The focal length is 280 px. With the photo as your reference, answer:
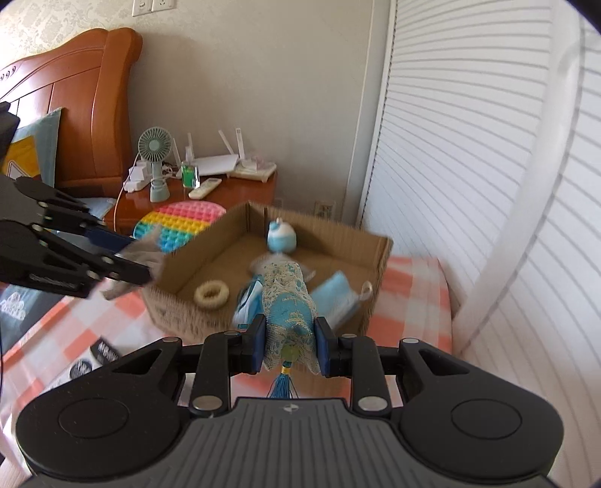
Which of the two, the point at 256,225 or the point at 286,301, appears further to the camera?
the point at 256,225

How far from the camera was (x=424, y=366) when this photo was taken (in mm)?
69

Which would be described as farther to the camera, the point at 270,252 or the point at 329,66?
the point at 329,66

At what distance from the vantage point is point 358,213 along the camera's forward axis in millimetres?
1073

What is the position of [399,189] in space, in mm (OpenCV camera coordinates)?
(295, -179, 696)

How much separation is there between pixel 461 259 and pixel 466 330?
0.450ft

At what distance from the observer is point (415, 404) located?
53mm

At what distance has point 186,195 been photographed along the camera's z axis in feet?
2.492

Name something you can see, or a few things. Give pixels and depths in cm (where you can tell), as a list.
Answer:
- blue-and-cream brocade pouch [287,304]: 13.2 cm
- cream ring [212,295]

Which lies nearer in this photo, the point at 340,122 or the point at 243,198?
the point at 243,198

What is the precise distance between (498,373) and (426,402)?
1.024 feet

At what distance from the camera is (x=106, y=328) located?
31.7 cm

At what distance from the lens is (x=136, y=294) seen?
0.374 m

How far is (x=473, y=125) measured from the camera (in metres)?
0.355

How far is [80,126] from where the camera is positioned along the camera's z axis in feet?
2.209

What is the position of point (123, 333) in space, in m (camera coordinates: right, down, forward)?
(-0.222, 0.102, 0.317)

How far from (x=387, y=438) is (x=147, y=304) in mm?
318

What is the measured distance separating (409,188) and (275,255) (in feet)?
1.384
